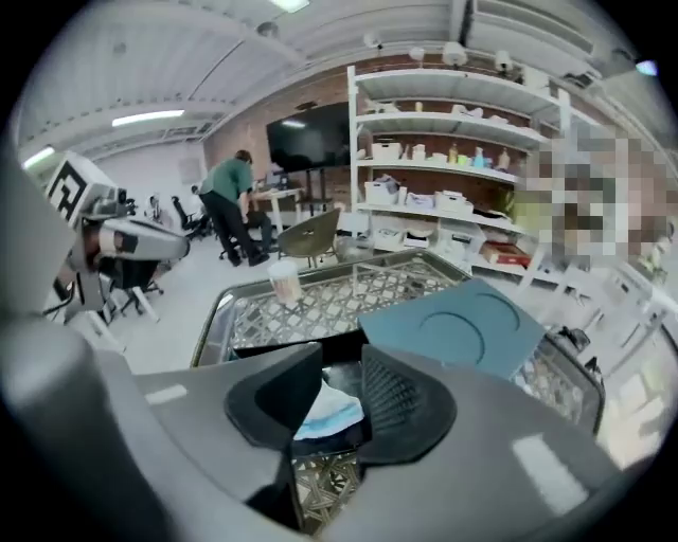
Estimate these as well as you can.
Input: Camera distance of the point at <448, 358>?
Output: About 13.7cm
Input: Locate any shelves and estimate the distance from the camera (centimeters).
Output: <445, 167>, 106.2cm
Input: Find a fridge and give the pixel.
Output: No fridge in this image
